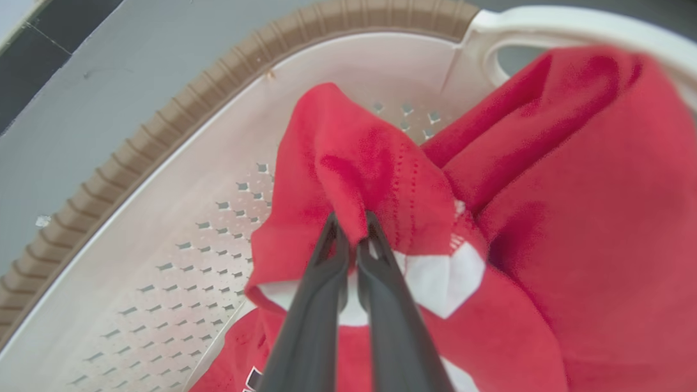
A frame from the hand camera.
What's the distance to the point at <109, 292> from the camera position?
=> 13 cm
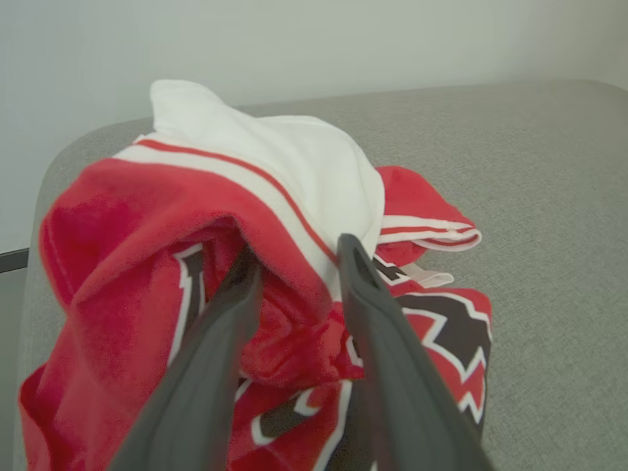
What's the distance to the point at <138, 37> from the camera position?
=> 36 cm
